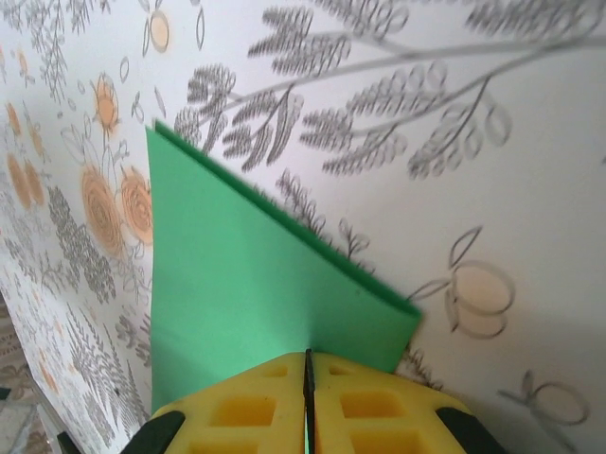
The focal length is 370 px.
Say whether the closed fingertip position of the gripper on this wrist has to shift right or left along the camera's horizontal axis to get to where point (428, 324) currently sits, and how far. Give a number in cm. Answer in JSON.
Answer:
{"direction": "right", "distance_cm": 2.1}

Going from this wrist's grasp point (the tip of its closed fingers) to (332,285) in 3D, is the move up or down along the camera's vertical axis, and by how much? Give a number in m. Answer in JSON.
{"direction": "up", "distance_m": 0.023}

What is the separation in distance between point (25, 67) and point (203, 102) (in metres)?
0.149

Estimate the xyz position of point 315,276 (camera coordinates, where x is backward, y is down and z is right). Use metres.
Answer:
(-0.084, 0.011, 0.002)

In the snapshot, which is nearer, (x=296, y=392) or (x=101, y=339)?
(x=296, y=392)

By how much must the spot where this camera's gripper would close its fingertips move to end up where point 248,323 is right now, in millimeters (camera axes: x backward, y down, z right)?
(-15, -7, -18)

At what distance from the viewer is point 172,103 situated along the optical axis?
0.338 feet

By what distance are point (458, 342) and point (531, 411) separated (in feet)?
0.048

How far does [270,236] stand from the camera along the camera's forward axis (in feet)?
0.296

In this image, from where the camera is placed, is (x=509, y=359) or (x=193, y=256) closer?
(x=509, y=359)

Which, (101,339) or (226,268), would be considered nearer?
(226,268)

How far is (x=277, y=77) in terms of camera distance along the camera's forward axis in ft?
0.246

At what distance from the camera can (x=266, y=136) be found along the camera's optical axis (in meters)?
0.082

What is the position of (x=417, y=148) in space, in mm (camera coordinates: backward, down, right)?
(-60, -13, 18)

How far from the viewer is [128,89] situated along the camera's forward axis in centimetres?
11.8

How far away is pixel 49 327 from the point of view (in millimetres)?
344

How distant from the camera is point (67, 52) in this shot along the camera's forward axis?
141 millimetres

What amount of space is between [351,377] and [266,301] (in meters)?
0.033

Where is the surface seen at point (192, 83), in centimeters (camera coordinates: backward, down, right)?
(-9.4, -3.7, -2.9)

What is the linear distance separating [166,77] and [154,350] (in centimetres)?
12.1

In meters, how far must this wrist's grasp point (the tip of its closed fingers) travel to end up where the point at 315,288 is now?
0.023

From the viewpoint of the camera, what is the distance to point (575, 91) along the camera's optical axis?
45 mm

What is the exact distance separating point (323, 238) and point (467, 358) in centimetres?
3.5

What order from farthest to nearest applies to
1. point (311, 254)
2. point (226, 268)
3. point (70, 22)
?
point (70, 22) > point (226, 268) > point (311, 254)

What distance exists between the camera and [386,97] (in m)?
0.061

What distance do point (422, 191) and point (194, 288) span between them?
8.9 cm

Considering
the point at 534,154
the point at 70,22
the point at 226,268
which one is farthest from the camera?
the point at 70,22
